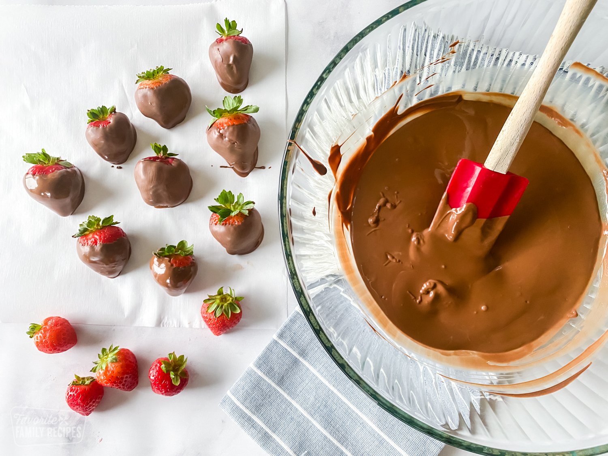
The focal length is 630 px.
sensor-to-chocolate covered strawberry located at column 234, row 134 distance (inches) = 15.8
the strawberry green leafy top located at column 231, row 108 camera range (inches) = 16.2
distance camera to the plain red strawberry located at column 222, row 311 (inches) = 15.9
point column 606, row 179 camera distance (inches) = 14.7
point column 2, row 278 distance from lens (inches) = 16.8
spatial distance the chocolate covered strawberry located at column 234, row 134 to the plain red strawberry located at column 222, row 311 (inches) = 4.5
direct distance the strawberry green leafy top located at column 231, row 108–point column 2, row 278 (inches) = 7.6
